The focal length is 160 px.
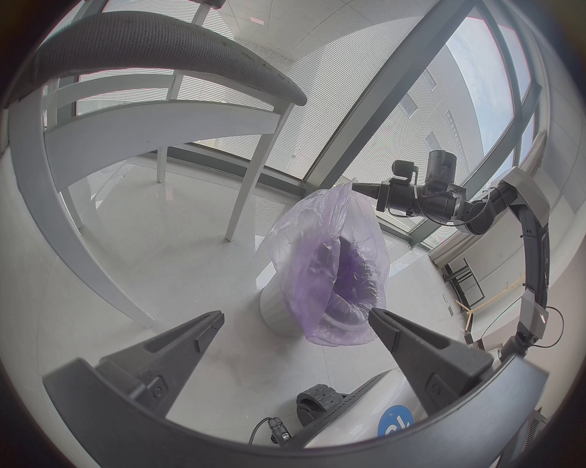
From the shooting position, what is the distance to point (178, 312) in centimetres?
28.8

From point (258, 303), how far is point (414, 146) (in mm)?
1173

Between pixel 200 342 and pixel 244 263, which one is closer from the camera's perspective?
pixel 200 342

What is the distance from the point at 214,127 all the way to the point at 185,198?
18.56 inches

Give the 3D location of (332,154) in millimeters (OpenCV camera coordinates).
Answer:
(180, -369, 670)

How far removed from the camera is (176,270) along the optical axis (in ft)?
1.12

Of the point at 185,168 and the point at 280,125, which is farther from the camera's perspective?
the point at 185,168

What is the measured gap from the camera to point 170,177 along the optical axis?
500 mm

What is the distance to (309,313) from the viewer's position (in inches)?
6.57

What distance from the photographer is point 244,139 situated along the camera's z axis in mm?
640

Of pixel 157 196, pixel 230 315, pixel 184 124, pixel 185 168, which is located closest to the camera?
pixel 184 124

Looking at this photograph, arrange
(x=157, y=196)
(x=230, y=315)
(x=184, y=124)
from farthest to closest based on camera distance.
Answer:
(x=157, y=196), (x=230, y=315), (x=184, y=124)

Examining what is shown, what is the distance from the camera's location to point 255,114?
6.48 inches

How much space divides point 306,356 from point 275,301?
21.0 cm

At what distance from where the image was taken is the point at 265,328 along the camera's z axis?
0.37m

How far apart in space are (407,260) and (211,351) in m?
1.48

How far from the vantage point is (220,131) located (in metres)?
0.14

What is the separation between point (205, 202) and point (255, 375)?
0.55m

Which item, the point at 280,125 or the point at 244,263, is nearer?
the point at 280,125

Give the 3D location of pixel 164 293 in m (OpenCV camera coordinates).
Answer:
(-0.303, 0.139, 0.292)

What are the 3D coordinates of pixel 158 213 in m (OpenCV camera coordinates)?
(-0.420, -0.065, 0.394)

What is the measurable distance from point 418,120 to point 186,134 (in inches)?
43.30

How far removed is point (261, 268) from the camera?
0.48m
